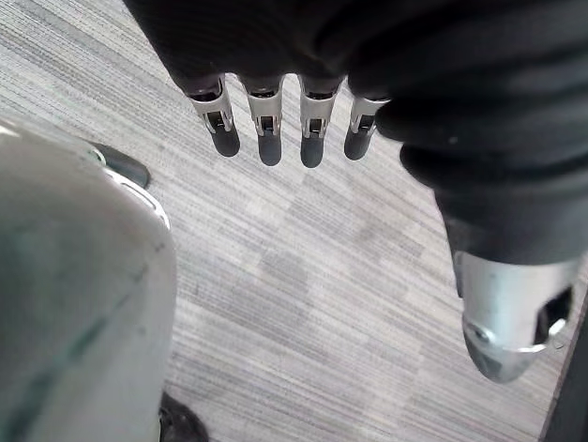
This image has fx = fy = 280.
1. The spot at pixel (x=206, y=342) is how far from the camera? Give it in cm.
52.6cm
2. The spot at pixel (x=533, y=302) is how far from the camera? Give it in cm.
7.3cm
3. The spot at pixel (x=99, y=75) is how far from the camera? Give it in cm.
49.1cm
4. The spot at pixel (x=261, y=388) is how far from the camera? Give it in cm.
55.0cm
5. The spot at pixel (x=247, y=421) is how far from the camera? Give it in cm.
53.8cm
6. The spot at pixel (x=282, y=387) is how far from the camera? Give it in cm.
56.7cm
